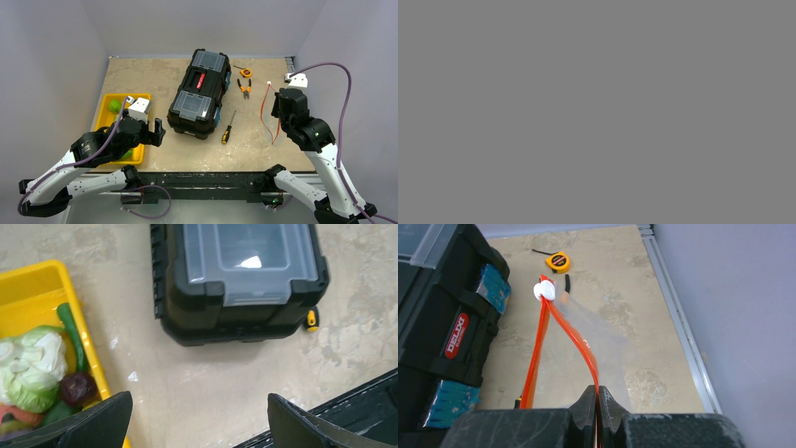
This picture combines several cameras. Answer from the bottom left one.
How far do I shift left or right to line up with the food at pixel (x=26, y=370)? Round it. Answer: Roughly 24 centimetres to the left.
From the fingertips, how far forward (along the gripper axis) is the food at pixel (x=26, y=370)? Round it. Answer: Roughly 12 centimetres ahead of the tips.
